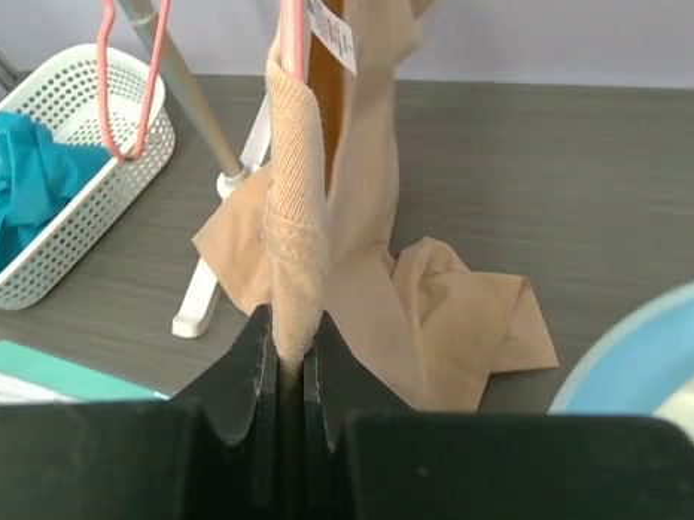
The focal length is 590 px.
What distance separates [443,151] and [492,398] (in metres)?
0.273

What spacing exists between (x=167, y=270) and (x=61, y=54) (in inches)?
13.77

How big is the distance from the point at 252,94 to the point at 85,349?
37.8cm

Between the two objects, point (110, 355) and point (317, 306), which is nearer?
point (317, 306)

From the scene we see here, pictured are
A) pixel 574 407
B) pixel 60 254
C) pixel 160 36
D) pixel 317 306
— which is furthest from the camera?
pixel 60 254

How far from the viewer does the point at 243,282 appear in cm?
60.8

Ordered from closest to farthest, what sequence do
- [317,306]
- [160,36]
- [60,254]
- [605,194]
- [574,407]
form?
[317,306], [574,407], [160,36], [605,194], [60,254]

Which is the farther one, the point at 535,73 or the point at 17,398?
the point at 535,73

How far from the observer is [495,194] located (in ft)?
1.980

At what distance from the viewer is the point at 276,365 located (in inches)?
4.12

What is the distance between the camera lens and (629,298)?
20.62 inches

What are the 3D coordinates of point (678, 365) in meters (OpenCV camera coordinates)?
(0.120, 0.038, 0.220)

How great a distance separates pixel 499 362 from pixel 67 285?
0.489 metres

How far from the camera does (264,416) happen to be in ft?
0.283

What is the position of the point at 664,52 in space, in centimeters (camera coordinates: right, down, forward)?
(31.6, -20.6, 59.5)

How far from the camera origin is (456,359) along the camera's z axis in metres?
0.516

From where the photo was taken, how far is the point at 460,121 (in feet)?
2.154

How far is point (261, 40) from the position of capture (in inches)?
28.11

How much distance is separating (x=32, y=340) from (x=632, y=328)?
62.9 centimetres

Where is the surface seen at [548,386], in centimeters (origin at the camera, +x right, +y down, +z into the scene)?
(16.9, 10.6, 50.3)

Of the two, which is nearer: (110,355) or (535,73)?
(110,355)

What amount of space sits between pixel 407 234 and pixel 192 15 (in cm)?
38.7

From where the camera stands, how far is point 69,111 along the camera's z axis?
0.785 meters
